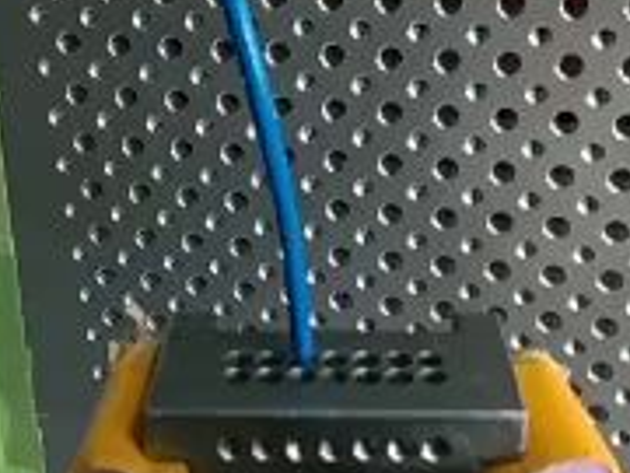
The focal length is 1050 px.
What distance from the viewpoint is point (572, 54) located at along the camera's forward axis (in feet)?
1.134

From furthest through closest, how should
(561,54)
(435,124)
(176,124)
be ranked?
1. (176,124)
2. (435,124)
3. (561,54)

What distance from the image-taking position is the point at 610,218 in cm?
37.1

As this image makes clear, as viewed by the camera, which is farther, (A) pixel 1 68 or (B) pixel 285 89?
(A) pixel 1 68

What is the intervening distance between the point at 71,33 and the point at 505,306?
191mm

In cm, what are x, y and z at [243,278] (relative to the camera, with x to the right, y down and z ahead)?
(-2.9, 1.7, 42.1)

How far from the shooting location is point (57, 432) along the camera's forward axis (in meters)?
0.490

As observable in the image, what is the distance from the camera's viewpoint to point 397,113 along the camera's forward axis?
375mm

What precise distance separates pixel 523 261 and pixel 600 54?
0.272 feet

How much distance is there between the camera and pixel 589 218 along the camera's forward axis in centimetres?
37.3

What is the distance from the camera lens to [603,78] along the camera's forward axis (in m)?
0.347

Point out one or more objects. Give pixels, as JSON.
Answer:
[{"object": "connector", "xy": [327, 390]}]

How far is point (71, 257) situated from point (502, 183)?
0.181m

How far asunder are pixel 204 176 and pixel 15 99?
7.9cm

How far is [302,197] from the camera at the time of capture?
1.302 ft

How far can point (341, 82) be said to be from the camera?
371 millimetres

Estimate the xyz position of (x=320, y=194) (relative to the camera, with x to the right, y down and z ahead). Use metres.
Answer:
(0.002, -0.016, 0.394)

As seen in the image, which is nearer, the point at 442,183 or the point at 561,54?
the point at 561,54
